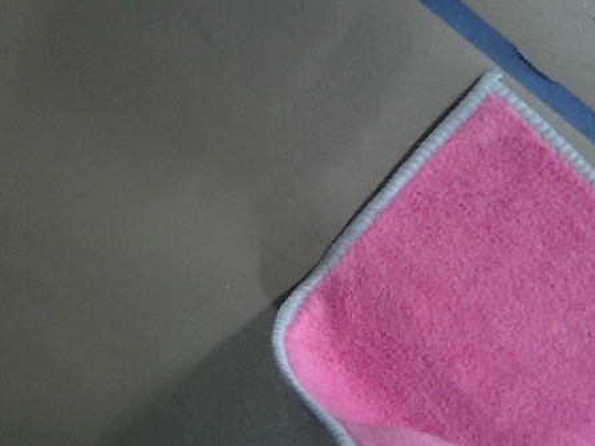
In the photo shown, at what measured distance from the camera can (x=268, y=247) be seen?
0.235 meters

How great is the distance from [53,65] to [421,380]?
18.0cm

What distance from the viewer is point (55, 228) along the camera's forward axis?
0.749 feet

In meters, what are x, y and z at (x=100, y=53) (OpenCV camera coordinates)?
(-0.071, -0.061, 0.221)

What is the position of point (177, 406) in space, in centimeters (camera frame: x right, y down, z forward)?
(-4.6, 7.1, 24.1)

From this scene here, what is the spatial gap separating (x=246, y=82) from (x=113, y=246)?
0.078m

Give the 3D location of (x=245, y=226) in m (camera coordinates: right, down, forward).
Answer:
(-0.020, 0.001, 0.233)

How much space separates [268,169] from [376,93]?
4.9 cm

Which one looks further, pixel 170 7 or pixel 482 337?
pixel 482 337

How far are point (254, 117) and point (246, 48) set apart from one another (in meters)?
0.025

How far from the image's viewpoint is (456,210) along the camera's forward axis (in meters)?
0.236

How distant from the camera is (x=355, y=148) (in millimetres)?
233

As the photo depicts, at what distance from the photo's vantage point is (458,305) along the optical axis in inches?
9.45

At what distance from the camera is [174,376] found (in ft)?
0.785

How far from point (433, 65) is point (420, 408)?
0.133 metres

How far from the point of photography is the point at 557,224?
9.45 inches

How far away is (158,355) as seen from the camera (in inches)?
9.36

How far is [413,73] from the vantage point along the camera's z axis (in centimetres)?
23.1

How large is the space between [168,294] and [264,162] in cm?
6.2
